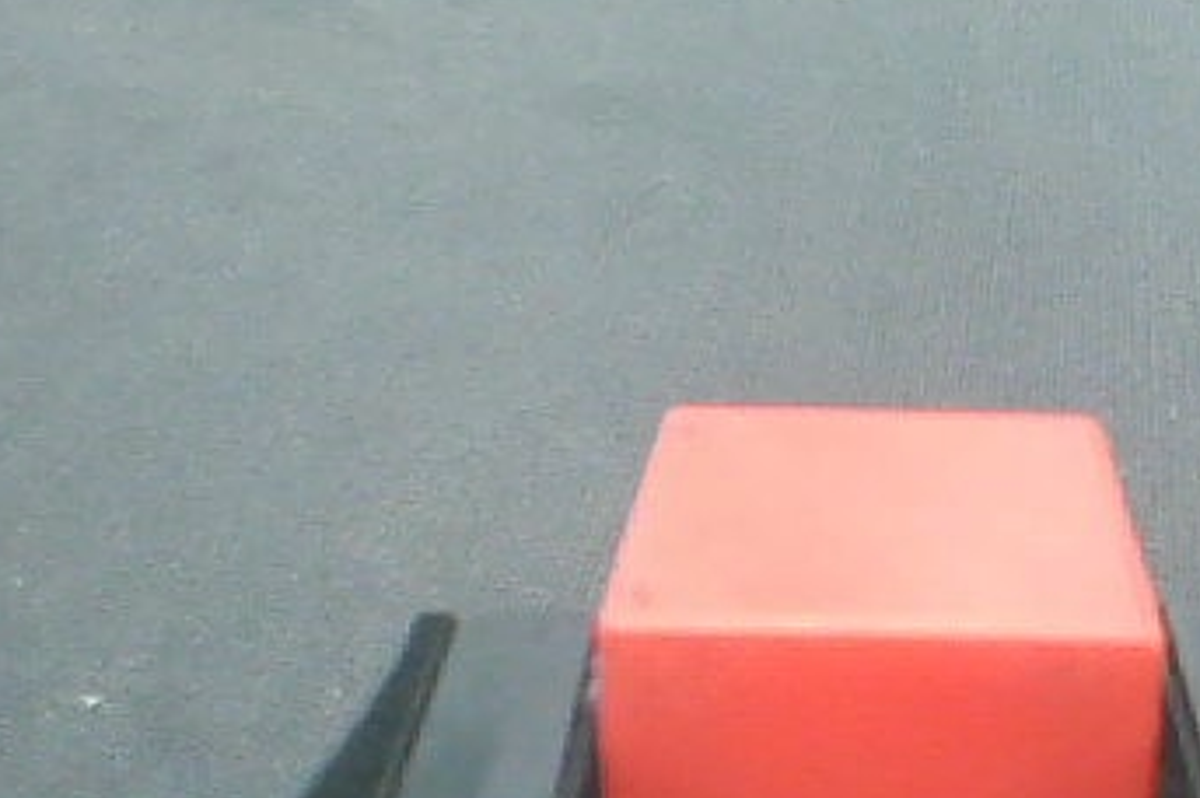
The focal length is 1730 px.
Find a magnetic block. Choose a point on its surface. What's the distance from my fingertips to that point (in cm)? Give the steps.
Where the fingertips would meet: pixel (856, 686), depth ≈ 12.0 cm
Magnetic block: pixel (883, 645), depth ≈ 10.5 cm
Ahead = object depth - fingertip depth = 10.5 - 12.0 = -1.5 cm
Right of the fingertips ≈ 0.2 cm
Down from the fingertips ≈ -0.6 cm
Distance = √(ahead² + right² + down²) = √((-1.5)² + 0.2² + (-0.6)²) = 1.6 cm
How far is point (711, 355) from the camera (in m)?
0.49
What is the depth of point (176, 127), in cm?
57.6
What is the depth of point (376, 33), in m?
0.64
